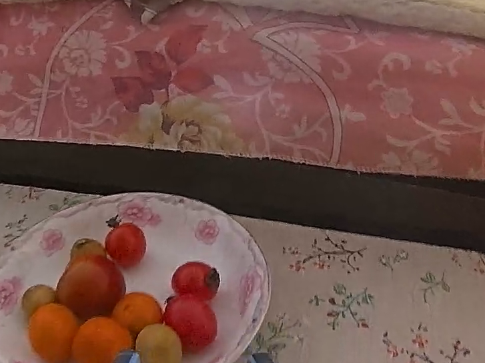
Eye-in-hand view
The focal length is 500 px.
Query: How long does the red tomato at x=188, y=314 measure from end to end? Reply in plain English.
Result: A ruler laid along the red tomato at x=188, y=314 would read about 35mm.
